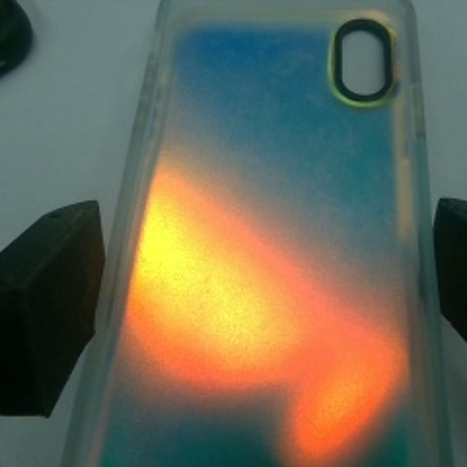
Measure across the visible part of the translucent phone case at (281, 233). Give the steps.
Physical span ≈ 6.7 cm
Edges: (115, 233), (429, 233)
Span in the image = 429 − 115 = 314 px
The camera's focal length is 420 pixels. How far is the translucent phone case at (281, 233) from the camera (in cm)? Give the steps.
Depth = focal length × physical span / span in the image = 420 × 6.7 / 314 = 9.0 cm
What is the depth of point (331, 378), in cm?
7.8
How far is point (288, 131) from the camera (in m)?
0.101
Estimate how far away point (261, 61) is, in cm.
11.1
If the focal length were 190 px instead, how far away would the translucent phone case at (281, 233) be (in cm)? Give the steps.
Depth = focal length × physical span / span in the image = 190 × 6.7 / 314 = 4.1 cm
